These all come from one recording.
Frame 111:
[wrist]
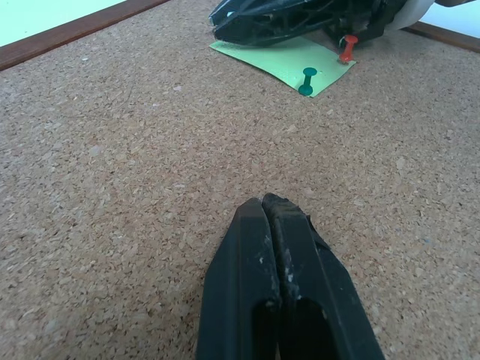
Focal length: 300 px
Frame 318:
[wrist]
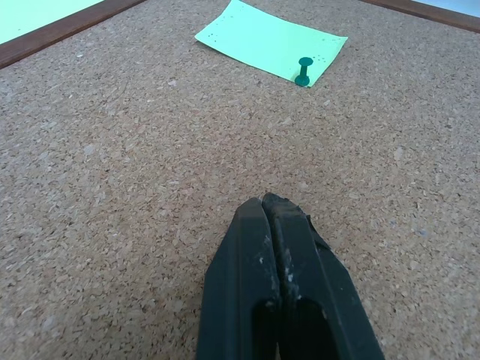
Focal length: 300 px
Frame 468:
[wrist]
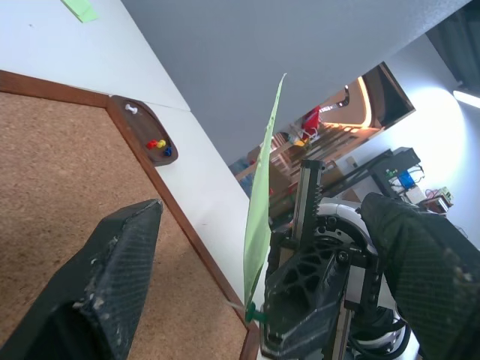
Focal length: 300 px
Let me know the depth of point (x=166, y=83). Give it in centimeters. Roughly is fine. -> 57 centimetres
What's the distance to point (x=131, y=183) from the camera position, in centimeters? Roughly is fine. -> 26 centimetres
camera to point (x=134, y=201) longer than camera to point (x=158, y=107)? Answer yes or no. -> no
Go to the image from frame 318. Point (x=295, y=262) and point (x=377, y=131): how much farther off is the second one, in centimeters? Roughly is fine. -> 7 centimetres
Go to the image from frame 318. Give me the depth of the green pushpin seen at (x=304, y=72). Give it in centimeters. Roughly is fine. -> 15 centimetres
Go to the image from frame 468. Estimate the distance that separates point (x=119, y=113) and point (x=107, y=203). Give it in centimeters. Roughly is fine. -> 13 centimetres
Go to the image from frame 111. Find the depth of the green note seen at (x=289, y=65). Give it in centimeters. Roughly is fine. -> 17 centimetres
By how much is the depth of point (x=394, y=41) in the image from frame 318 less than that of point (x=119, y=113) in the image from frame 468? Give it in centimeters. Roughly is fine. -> 12 centimetres
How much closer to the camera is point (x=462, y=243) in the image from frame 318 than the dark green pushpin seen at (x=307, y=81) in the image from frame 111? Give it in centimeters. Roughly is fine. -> 5 centimetres
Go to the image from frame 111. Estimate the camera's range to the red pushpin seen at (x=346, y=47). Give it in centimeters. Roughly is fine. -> 17 centimetres
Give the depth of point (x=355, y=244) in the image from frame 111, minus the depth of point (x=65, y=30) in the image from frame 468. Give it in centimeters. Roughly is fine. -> -24 centimetres
